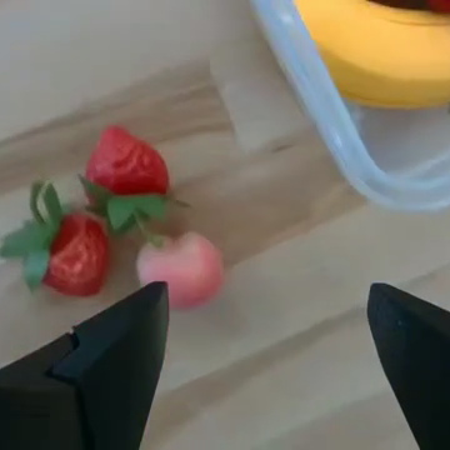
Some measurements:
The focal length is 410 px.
> If this photo were rotated 90 degrees counterclockwise, would the banana be above or below the pink fruit at [181, 268]?
above
> To back off from the banana, should the gripper head left or right in the camera's view?
left
> Would the pink fruit at [181, 268] have a smaller row number than the banana in an image array where row 0 is the top?
no
> If a scanner read this picture from top to bottom, which of the banana or the pink fruit at [181, 268] would get scanned last?
the pink fruit
